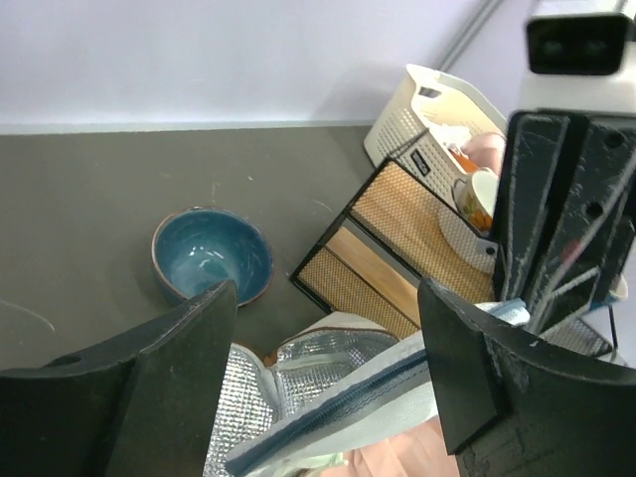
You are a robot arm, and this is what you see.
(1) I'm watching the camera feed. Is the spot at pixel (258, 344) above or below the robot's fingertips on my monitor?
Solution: below
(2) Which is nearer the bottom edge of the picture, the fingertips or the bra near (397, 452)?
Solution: the bra near (397, 452)
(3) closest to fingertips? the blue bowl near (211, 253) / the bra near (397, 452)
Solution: bra
